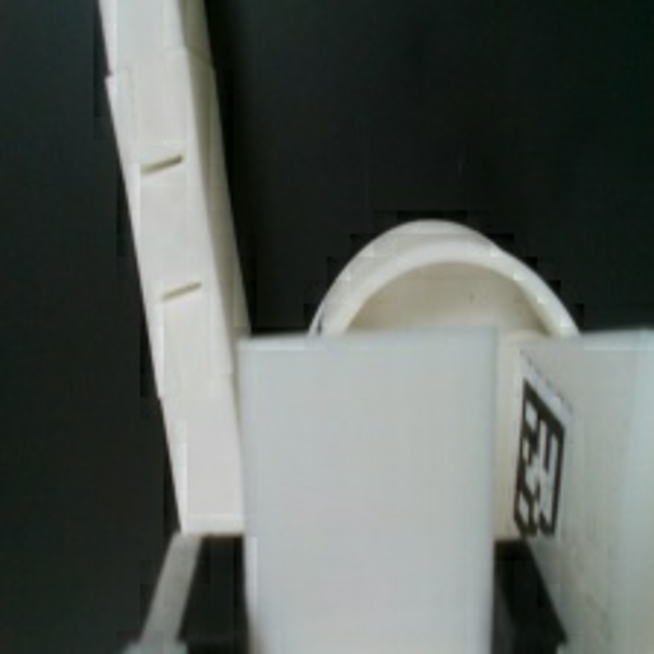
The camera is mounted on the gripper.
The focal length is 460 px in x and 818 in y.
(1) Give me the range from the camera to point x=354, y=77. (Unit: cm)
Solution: Approximately 15cm.
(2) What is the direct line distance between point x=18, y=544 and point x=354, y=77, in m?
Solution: Approximately 0.15m.
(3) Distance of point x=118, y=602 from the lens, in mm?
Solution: Approximately 172mm.
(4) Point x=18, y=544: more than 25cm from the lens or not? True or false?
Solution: False.
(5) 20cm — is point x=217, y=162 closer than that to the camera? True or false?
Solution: True.
